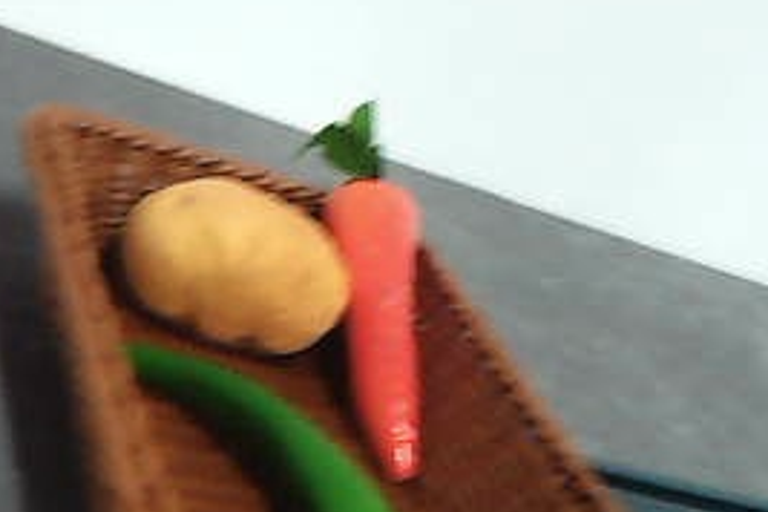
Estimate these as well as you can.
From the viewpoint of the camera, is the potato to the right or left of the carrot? Left.
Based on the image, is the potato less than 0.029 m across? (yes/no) No.
